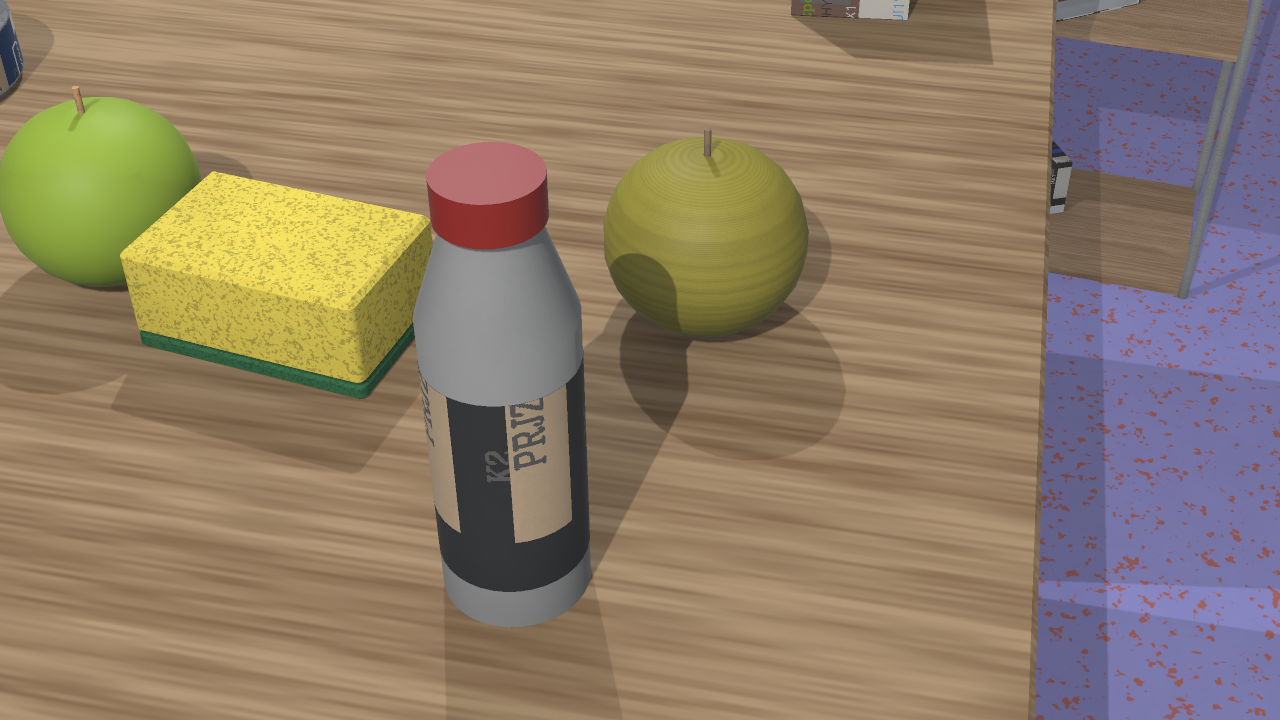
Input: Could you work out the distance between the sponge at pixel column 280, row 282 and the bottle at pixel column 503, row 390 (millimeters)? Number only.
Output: 154
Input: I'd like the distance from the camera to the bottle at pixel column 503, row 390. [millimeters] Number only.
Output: 405
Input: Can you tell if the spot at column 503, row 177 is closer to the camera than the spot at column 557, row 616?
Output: yep
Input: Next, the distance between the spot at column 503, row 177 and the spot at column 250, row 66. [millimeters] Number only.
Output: 391
